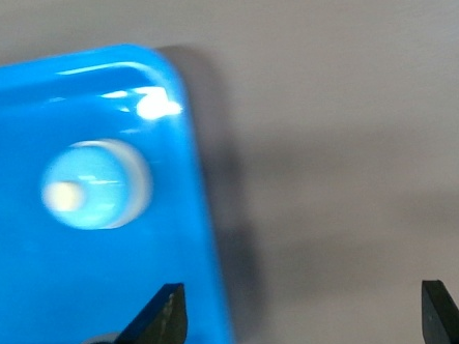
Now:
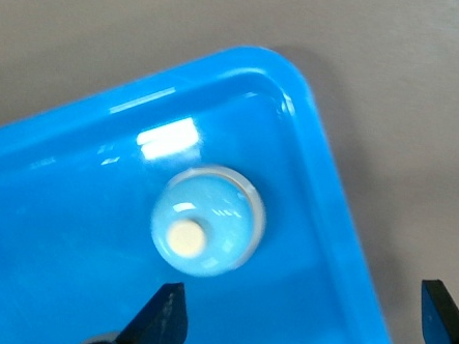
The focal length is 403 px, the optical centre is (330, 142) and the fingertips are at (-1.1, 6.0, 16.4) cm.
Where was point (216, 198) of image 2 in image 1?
[100, 167]
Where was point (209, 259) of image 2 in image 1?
[86, 217]
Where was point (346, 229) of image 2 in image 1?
[200, 211]
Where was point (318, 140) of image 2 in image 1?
[182, 132]
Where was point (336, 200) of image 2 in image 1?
[197, 186]
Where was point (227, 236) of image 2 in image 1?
[103, 201]
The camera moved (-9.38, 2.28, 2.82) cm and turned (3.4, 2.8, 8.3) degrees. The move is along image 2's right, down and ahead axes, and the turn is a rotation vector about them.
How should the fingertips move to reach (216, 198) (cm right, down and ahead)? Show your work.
In image 1: (100, 167)
Lens distortion: small
Without the rotation = (100, 167) rotated by (-3.4, -2.8, -8.3) degrees = (79, 228)
Shift in x = 79 - 216 = -137 px
Pixels from centre = 79 - 330 = -251 px
Depth = (focal length * move right - pixels from centre * move ahead) / shift = (403 * (-9.38) - (-251) * 2.82) / (-137) = (-3780.14 - (-707.82)) / (-137) = -3072.32 / (-137) = 22.4 cm
Right of the camera = (x - centre x) * depth / focal length = (216 - 330) * 22.4 / 403 = -6.3 cm
Down from the camera = (y - centre y) * depth / focal length = (198 - 142) * 22.4 / 403 = 3.1 cm
Offset = (right, down, depth) - fingertips = (-6.3, 3.1, 22.4) - (-1.1, 6.0, 16.4) = (-5.2, -2.9, 6.0) cm
If I closed now, would that point be between the fingertips? no
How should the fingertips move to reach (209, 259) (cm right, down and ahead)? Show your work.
In image 1: (86, 217)
Lens distortion: small
Without the rotation = (86, 217) rotated by (-3.4, -2.8, -8.3) degrees = (70, 283)
Shift in x = 70 - 209 = -139 px
Pixels from centre = 70 - 330 = -260 px
Depth = (focal length * move right - pixels from centre * move ahead) / shift = (403 * (-9.38) - (-260) * 2.82) / (-139) = (-3780.14 - (-733.2)) / (-139) = -3046.94 / (-139) = 21.9 cm
Right of the camera = (x - centre x) * depth / focal length = (209 - 330) * 21.9 / 403 = -6.6 cm
Down from the camera = (y - centre y) * depth / focal length = (259 - 142) * 21.9 / 403 = 6.4 cm
Offset = (right, down, depth) - fingertips = (-6.6, 6.4, 21.9) - (-1.1, 6.0, 16.4) = (-5.5, 0.4, 5.5) cm
If I closed now, would that point be between the fingertips? no
